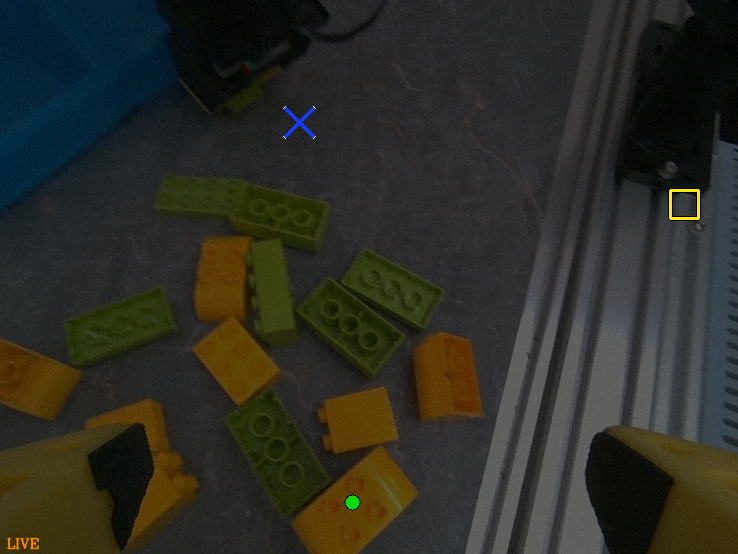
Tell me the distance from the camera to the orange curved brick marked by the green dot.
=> 227 millimetres, roughly.
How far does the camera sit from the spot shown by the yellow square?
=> About 356 millimetres.
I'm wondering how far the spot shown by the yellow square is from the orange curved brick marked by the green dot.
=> Around 337 millimetres.
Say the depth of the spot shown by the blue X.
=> I'd say 383 millimetres.
